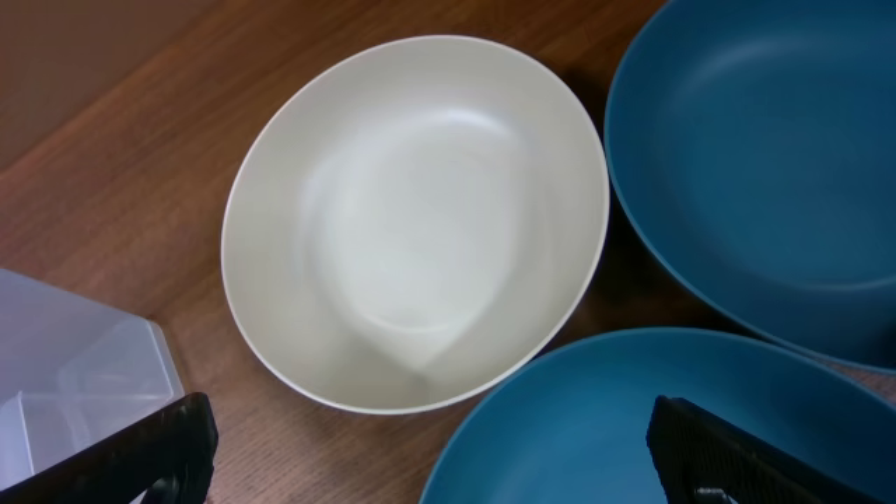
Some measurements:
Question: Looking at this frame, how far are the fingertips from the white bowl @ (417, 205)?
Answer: It's 0.193 m.

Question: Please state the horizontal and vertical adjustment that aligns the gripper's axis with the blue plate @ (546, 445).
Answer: It's 0.046 m right and 0.095 m down.

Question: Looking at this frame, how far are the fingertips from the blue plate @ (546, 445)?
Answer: It's 0.132 m.

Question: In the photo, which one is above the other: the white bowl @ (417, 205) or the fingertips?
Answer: The white bowl @ (417, 205) appears above the fingertips in the photo.

